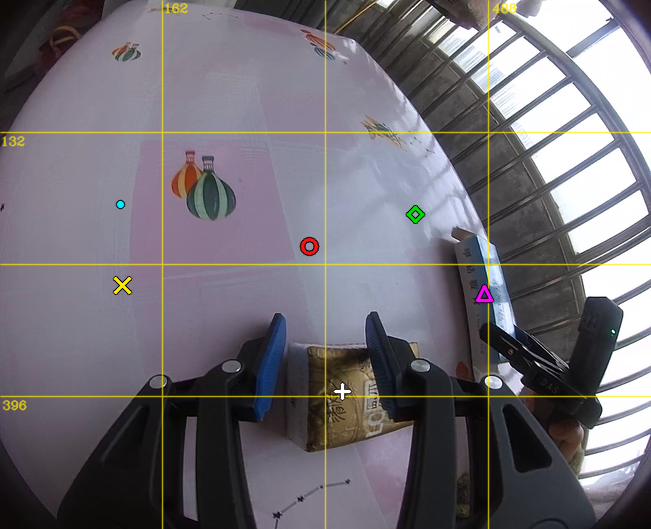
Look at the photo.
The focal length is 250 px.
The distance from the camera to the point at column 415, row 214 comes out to 24 cm.
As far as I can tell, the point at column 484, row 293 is 21 cm from the camera.
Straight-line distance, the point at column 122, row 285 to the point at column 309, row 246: 12 cm.
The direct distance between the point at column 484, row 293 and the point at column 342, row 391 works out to 18 cm.
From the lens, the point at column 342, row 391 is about 10 cm away.
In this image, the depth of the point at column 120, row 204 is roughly 11 cm.
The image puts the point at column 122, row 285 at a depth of 10 cm.
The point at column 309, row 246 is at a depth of 17 cm.
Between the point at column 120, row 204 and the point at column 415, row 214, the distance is 25 cm.
